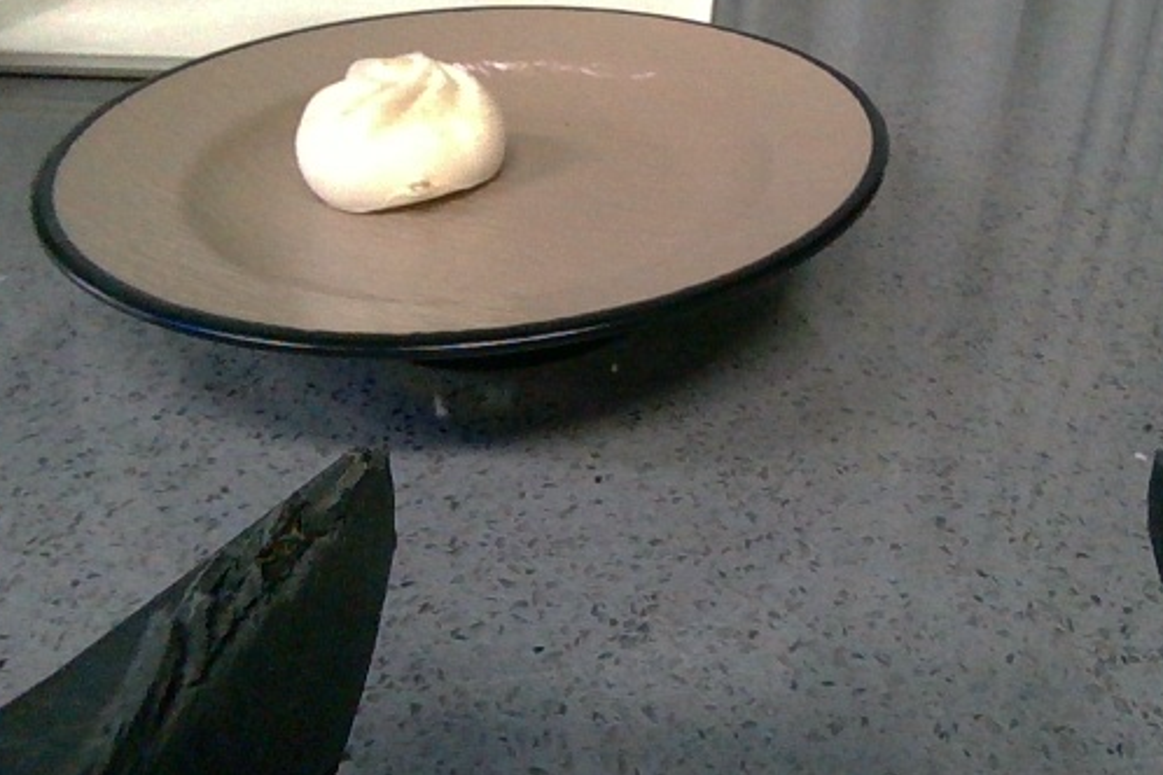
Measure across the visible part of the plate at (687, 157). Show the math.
Actual span ~ 19.9 cm
Opposite edges: (36, 183), (879, 183)
Span in the image = 879 - 36 = 843 px
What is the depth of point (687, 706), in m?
0.158
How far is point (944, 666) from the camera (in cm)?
16.5
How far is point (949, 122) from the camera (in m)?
0.398
